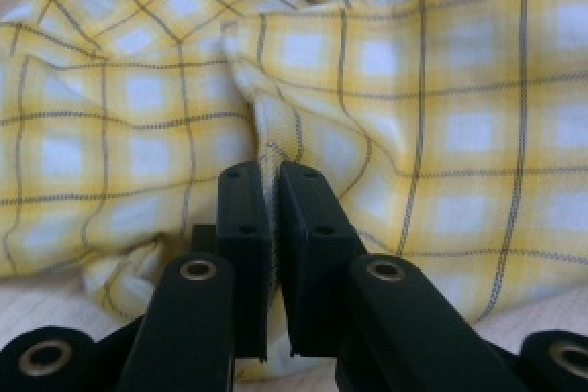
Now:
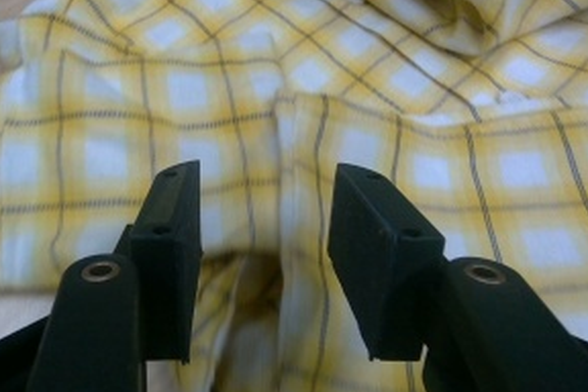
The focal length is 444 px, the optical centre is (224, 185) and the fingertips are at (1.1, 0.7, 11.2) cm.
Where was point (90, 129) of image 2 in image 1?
[48, 129]
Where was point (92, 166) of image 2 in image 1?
[49, 163]
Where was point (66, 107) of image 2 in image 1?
[26, 108]
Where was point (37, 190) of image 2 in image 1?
out of view
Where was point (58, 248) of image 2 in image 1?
[9, 239]
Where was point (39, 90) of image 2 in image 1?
[3, 93]
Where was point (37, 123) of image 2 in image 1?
[0, 124]
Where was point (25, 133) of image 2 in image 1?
out of view
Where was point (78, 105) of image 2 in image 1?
[37, 106]
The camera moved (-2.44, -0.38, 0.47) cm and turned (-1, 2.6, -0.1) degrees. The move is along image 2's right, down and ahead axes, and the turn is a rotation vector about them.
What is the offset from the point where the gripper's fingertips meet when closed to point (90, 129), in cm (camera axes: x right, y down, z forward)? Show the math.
In image 1: (48, 129)
Lens distortion: small
Corrected for the turn = (48, 129) rotated by (1, -2.6, 0.1) degrees = (24, 120)
Parallax in x = 24 - 90 = -66 px
Pixels from centre = 24 - 224 = -200 px
Depth = (focal length * move right - pixels from centre * move ahead) / parallax = (444 * (-2.44) - (-200) * 0.47) / (-66) = (-1083.36 - (-94)) / (-66) = -989.36 / (-66) = 15.0 cm
Right of the camera = (x - centre x) * depth / focal length = (90 - 224) * 15.0 / 444 = -4.5 cm
Down from the camera = (y - centre y) * depth / focal length = (129 - 185) * 15.0 / 444 = -1.9 cm
From the fingertips = (right, down, depth) - fingertips = (-4.5, -1.9, 15.0) - (1.1, 0.7, 11.2) = (-5.6, -2.6, 3.8) cm
Is that point where the fingertips would close? no
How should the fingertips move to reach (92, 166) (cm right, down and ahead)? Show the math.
In image 1: (49, 163)
Lens distortion: small
Corrected for the turn = (49, 163) rotated by (1, -2.6, 0.1) degrees = (25, 154)
Parallax in x = 25 - 92 = -67 px
Pixels from centre = 25 - 224 = -199 px
Depth = (focal length * move right - pixels from centre * move ahead) / parallax = (444 * (-2.44) - (-199) * 0.47) / (-67) = (-1083.36 - (-93.53)) / (-67) = -989.83 / (-67) = 14.8 cm
Right of the camera = (x - centre x) * depth / focal length = (92 - 224) * 14.8 / 444 = -4.4 cm
Down from the camera = (y - centre y) * depth / focal length = (166 - 185) * 14.8 / 444 = -0.6 cm
From the fingertips = (right, down, depth) - fingertips = (-4.4, -0.6, 14.8) - (1.1, 0.7, 11.2) = (-5.5, -1.3, 3.6) cm
Is that point where the fingertips would close? no
